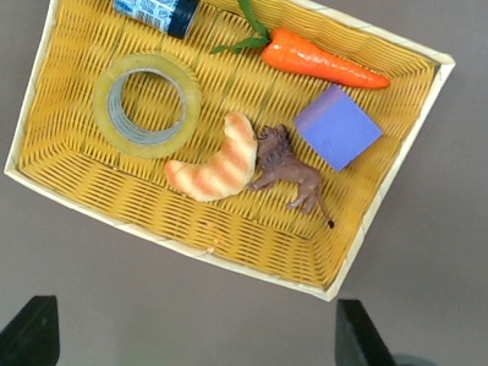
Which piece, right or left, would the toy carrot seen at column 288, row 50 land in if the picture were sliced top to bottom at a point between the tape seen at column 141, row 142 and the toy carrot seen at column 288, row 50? Right
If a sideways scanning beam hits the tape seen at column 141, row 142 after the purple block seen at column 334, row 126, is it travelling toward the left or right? Left
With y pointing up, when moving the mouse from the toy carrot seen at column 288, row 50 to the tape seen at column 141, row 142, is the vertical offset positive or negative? Negative
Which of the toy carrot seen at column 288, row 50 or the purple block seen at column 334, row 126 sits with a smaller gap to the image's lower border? The purple block
